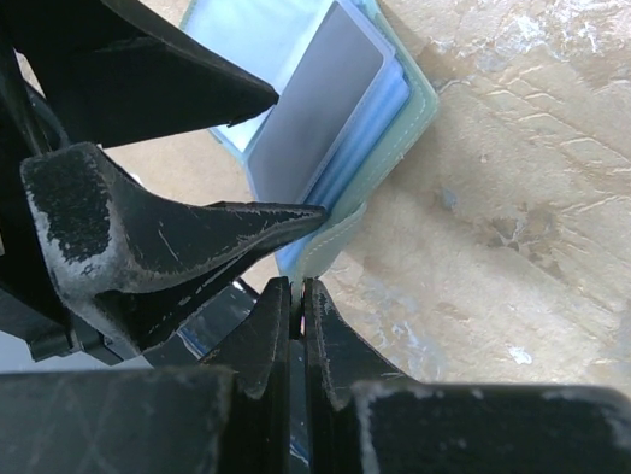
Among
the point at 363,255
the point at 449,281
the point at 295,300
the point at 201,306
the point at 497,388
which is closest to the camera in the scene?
the point at 497,388

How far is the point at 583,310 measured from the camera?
0.18 meters

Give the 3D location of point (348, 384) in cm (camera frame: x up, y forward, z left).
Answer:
(-2.2, 7.3, -0.5)

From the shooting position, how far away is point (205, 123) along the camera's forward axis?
0.18 m

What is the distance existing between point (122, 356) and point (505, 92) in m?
0.16

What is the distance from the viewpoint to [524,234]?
0.597ft

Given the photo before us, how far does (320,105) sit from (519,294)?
0.354ft

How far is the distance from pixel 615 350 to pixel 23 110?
0.20m

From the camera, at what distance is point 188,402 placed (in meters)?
0.03

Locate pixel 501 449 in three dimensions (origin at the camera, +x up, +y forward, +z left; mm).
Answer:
(-14, 31, -12)

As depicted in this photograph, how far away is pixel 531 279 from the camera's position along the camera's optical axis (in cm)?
18.5

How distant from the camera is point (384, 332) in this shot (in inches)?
9.00

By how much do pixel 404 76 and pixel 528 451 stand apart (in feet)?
0.45

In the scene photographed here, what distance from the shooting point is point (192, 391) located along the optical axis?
0.03 m

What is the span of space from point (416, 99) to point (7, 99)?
11.1 cm

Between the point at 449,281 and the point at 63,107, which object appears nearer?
the point at 63,107

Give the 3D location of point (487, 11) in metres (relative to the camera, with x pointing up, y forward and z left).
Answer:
(0.081, 0.169, -0.061)

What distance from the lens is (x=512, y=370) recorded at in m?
0.20

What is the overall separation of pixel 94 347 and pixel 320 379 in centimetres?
7.1

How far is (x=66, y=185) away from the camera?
0.213ft

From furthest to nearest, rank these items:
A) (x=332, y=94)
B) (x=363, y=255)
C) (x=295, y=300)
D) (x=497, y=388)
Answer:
(x=363, y=255) → (x=332, y=94) → (x=295, y=300) → (x=497, y=388)

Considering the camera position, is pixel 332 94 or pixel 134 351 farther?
pixel 332 94

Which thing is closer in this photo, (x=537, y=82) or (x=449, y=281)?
(x=537, y=82)
